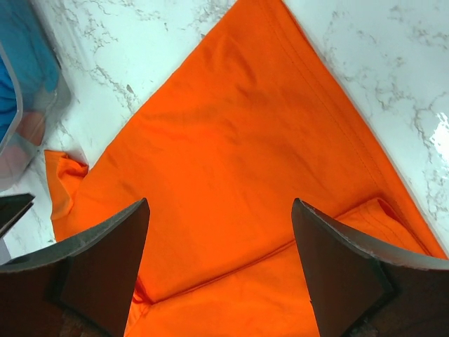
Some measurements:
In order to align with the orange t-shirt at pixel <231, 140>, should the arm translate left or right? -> right
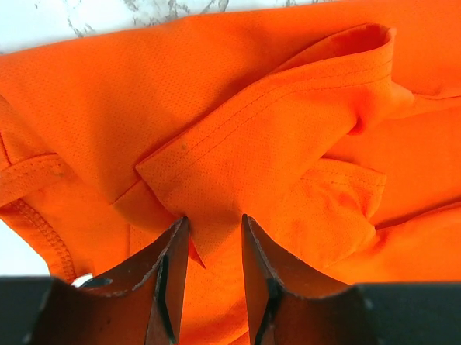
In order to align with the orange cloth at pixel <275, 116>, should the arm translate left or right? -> right
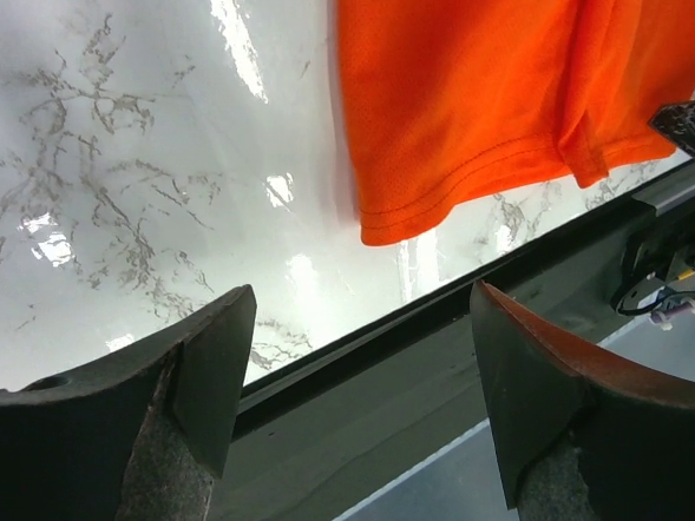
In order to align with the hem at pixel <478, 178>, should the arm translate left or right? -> right
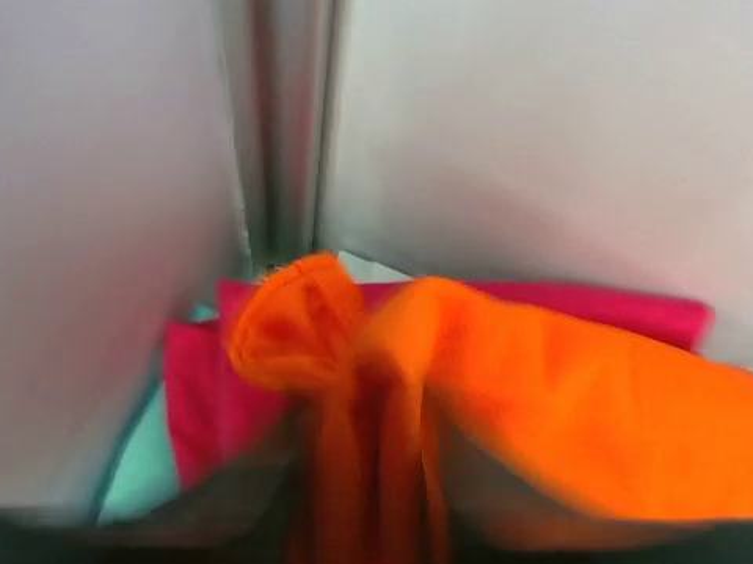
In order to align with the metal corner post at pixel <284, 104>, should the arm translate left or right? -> left
